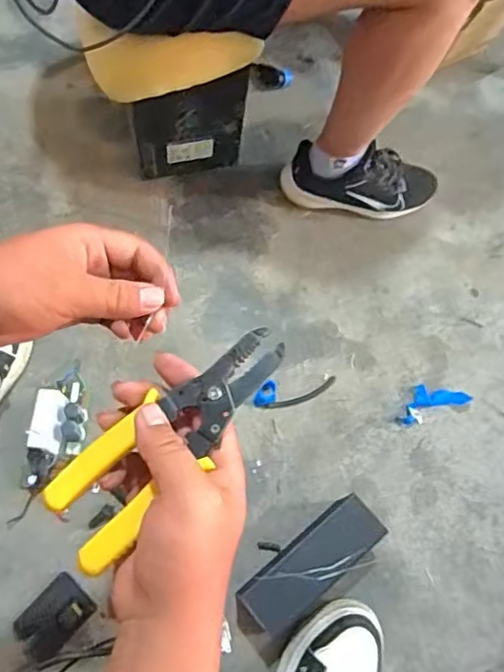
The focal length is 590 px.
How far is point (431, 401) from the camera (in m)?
0.92
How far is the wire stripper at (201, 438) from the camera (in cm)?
34.7
